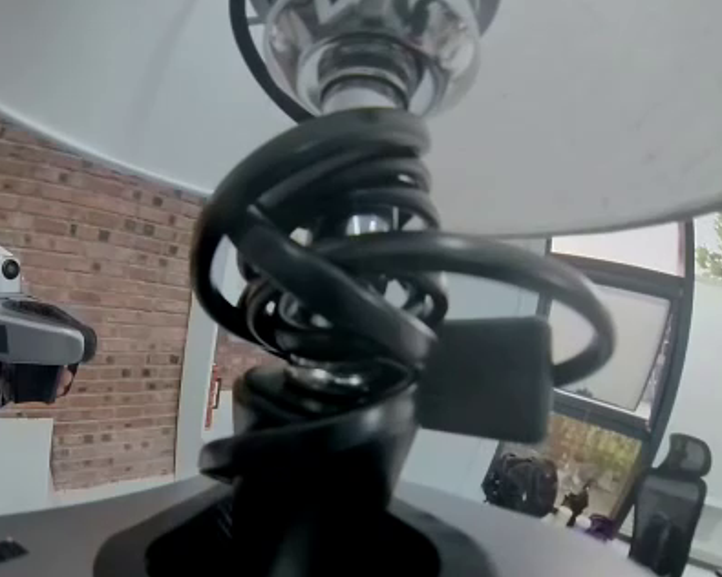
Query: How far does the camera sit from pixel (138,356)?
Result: Looks like 85.6 centimetres.
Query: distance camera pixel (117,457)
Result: 75.0 centimetres or so.
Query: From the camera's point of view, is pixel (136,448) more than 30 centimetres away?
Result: Yes.
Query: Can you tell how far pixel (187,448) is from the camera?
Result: 86.7 centimetres or so.
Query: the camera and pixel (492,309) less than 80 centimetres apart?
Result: No.
